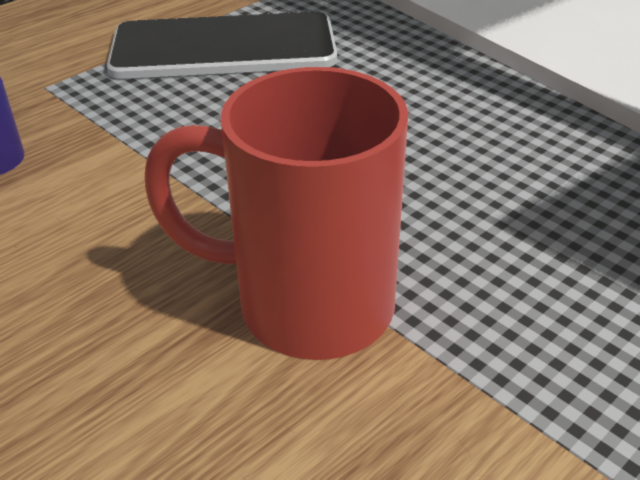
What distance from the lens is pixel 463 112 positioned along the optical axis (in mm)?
456

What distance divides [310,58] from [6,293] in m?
0.238

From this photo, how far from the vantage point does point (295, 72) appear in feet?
0.990

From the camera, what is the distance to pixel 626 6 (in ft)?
1.756

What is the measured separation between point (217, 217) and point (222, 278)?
44mm

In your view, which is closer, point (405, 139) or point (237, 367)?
point (405, 139)

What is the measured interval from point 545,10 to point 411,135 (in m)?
0.168

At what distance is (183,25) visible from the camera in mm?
528

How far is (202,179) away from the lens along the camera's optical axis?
1.344 feet

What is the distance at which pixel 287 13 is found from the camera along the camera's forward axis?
540mm

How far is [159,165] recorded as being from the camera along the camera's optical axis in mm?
303

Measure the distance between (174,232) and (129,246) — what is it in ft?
0.180

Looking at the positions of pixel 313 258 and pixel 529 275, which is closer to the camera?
pixel 313 258

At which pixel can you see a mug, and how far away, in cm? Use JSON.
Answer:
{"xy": [302, 211], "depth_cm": 26.7}

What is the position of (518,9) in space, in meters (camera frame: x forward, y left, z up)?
(0.534, -0.134, 0.156)

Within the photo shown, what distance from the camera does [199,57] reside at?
49.3 cm

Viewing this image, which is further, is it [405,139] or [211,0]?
[211,0]

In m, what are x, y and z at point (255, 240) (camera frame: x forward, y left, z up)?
(0.286, 0.023, 0.000)
